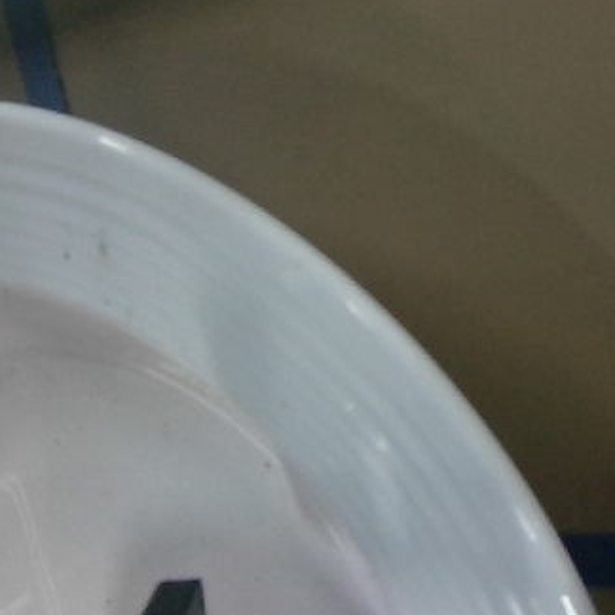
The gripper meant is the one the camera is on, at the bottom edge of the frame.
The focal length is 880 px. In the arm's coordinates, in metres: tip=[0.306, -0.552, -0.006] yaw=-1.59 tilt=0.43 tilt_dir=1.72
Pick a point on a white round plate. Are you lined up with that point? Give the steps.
White round plate: at (354, 393)
Where the gripper would land: (461, 602)
Gap right in the picture ~ 0.000 m
Gap up in the picture ~ 0.051 m
Picture right, in the arm's axes = (cos(yaw), sin(yaw)) = (cos(-1.59), sin(-1.59)) = (-0.019, -1.000)
Picture up, in the arm's axes = (-sin(yaw), cos(yaw)) = (1.000, -0.019)
Move = gap right * picture right + gap up * picture up = 0.000 * (-0.019, -1.000) + 0.051 * (1.000, -0.019) = (0.051, -0.001) m
New position = tip + move = (0.306, -0.552) + (0.051, -0.001) = (0.357, -0.553) m
Length of the move = sqrt(0.051**2 + (-0.001)**2) = 0.051 m
Lined up (within 0.02 m)? 0.051 >= 0.02, so no
